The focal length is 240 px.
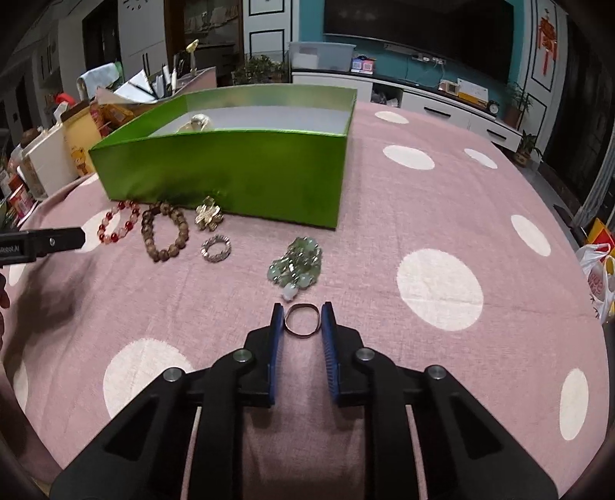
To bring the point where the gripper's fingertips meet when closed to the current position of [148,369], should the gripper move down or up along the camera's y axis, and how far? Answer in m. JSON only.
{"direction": "down", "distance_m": 0.034}

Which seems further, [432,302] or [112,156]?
[112,156]

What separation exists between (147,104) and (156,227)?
0.366m

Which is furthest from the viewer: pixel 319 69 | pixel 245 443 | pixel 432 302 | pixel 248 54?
pixel 248 54

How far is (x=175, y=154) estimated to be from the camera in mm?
154

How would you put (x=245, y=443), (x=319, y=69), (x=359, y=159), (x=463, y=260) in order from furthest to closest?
(x=319, y=69) > (x=359, y=159) > (x=463, y=260) > (x=245, y=443)

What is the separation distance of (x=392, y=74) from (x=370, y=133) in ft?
6.169

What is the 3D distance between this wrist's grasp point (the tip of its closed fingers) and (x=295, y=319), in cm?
0.8

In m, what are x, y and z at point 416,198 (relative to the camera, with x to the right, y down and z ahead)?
(0.112, -0.051, 0.215)

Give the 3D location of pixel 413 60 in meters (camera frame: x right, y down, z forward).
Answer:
(0.917, -1.591, 1.356)

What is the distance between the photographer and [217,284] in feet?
0.484

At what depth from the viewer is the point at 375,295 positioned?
143 millimetres

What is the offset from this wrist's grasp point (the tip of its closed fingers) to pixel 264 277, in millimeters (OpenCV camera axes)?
(-27, -19, 23)

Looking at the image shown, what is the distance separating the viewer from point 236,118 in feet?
1.050

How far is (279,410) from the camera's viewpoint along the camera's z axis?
0.320ft

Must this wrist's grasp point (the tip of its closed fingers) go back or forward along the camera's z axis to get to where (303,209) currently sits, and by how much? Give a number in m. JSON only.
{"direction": "forward", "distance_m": 0.043}

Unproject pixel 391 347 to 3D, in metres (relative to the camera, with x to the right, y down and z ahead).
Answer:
(0.050, 0.055, 0.120)

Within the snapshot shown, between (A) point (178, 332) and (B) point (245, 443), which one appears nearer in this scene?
(B) point (245, 443)

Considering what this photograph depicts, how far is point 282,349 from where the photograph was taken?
0.383 feet

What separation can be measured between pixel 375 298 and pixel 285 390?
3.03 inches

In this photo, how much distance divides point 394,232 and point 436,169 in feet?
0.520

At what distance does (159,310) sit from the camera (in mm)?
131

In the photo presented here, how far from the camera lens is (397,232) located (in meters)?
0.181

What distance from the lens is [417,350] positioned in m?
0.117

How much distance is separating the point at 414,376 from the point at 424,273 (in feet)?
0.340

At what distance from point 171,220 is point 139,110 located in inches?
15.10

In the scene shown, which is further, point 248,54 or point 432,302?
point 248,54
